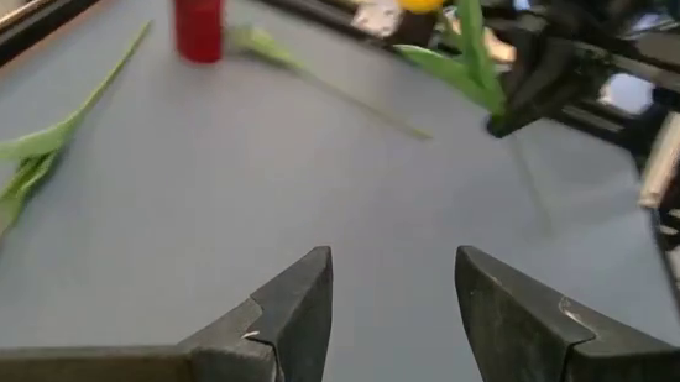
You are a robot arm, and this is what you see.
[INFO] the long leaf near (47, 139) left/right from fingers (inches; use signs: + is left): 10
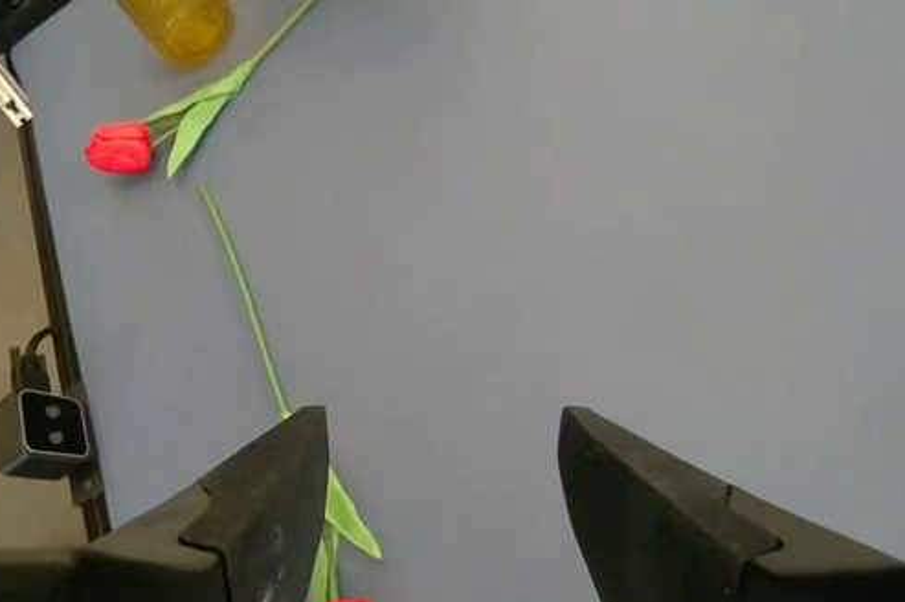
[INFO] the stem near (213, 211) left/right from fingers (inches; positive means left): 5
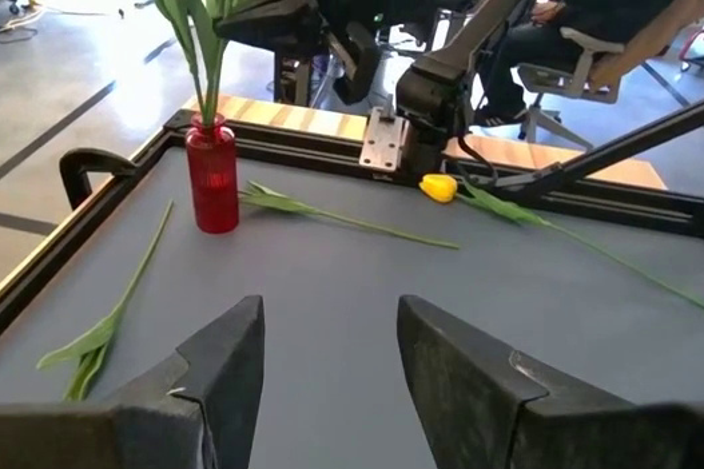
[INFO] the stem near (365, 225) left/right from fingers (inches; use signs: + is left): -3
